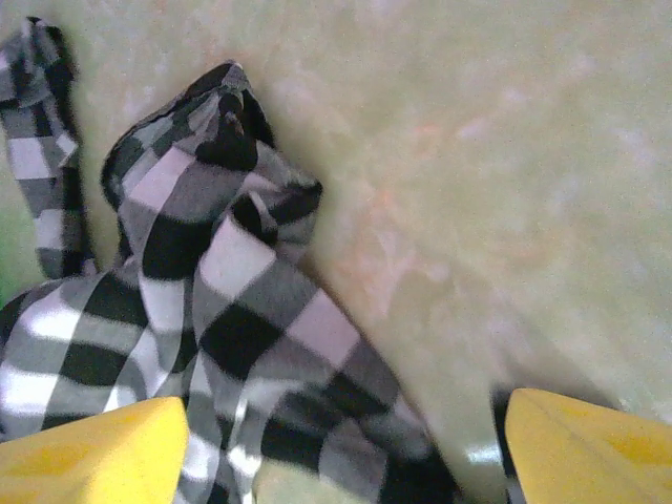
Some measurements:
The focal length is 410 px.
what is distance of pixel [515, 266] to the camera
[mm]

approximately 207 millimeters

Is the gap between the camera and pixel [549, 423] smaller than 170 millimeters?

yes

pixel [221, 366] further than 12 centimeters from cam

yes

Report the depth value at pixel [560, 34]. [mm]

approximately 181 millimeters

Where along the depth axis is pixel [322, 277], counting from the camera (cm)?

approximately 26.1 centimeters

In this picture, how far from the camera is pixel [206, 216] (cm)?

approximately 23.3 centimeters

